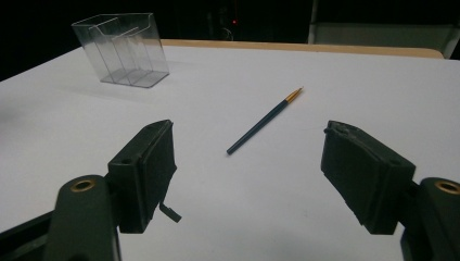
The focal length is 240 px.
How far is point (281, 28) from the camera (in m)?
1.678
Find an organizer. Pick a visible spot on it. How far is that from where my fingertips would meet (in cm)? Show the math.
Where the fingertips would meet: at (248, 144), depth ~ 11.2 cm
Organizer: at (118, 37), depth ~ 34.0 cm
Forward = object depth - fingertip depth = 34.0 - 11.2 = 22.8 cm
Right of the fingertips ~ -16.9 cm
Down from the fingertips ~ -14.1 cm
Total distance = sqrt(forward**2 + right**2 + down**2) = sqrt(22.8**2 + (-16.9)**2 + (-14.1)**2) = 31.7 cm
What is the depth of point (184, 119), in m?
0.302
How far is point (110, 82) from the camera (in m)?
0.419
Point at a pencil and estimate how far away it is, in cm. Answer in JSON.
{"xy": [280, 107], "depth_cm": 28.7}
